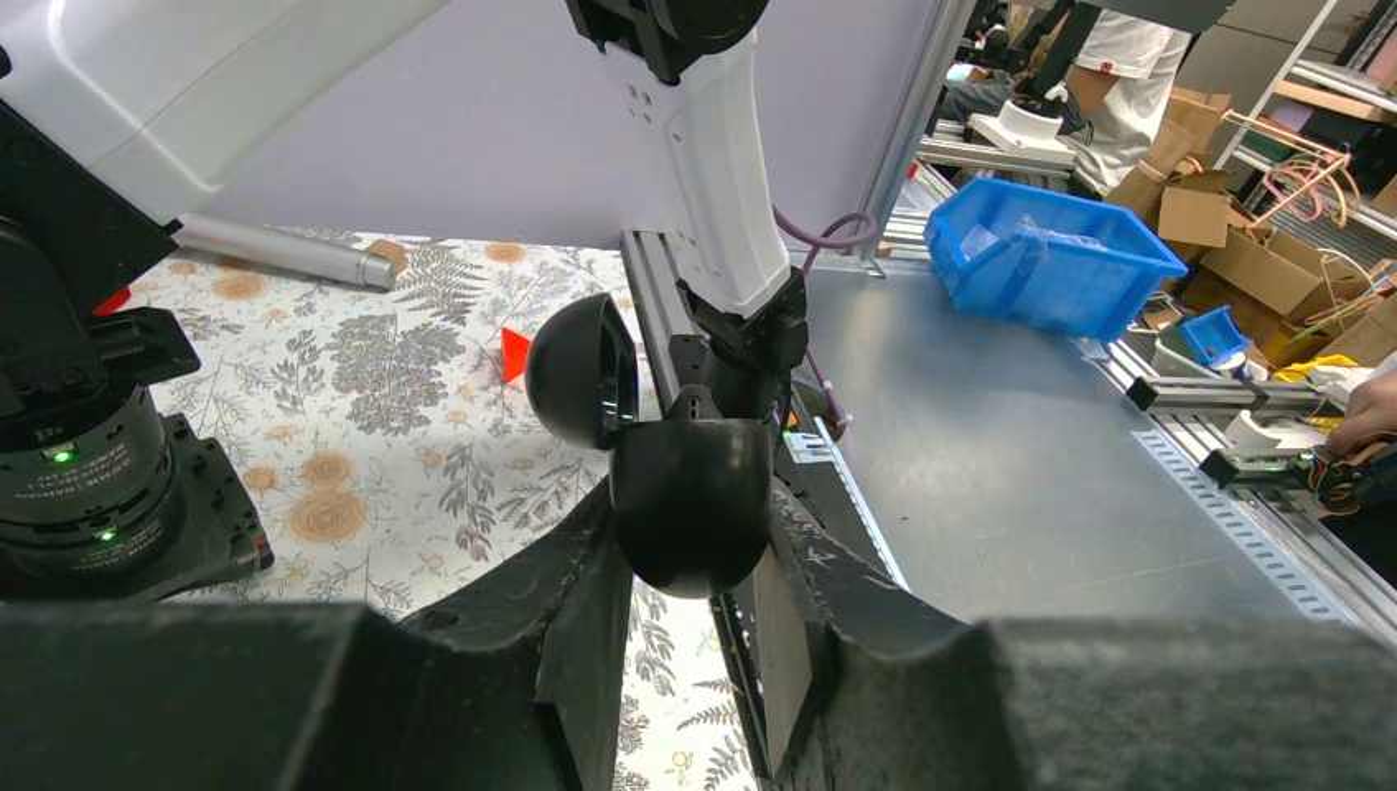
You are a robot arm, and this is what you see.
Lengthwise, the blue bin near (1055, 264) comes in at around 259 millimeters.
